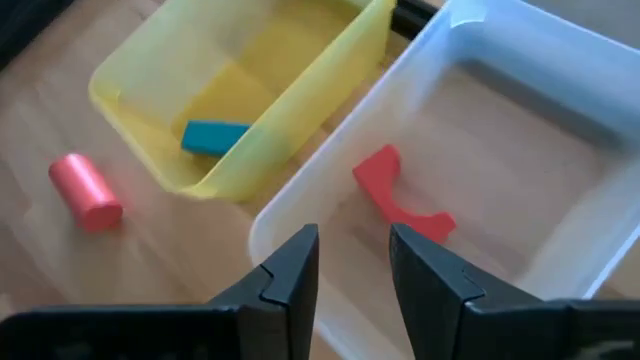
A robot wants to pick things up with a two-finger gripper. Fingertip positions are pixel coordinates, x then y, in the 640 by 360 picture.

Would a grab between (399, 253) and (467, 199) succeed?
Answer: Yes

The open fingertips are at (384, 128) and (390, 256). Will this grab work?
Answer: No

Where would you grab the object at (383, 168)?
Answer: [[367, 242], [429, 186]]

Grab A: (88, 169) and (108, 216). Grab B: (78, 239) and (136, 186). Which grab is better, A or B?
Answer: B

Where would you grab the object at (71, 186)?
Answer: [[88, 239], [98, 154]]

